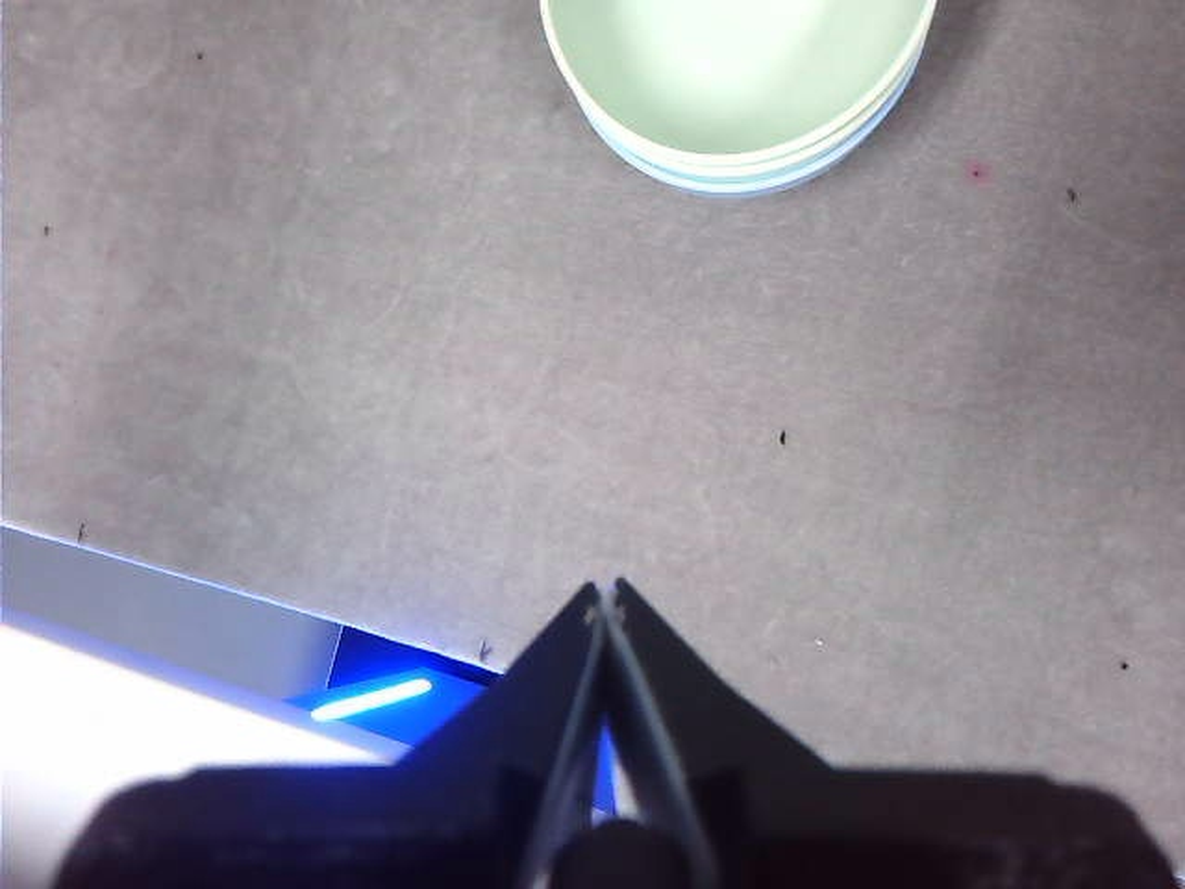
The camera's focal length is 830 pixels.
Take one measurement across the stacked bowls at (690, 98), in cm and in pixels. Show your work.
Physical size ≈ 11.7 cm
Edges: (574, 98), (900, 98)
Size in pixels = 900 - 574 = 326 px
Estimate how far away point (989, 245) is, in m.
0.34
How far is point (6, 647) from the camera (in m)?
0.40
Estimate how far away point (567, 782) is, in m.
0.09
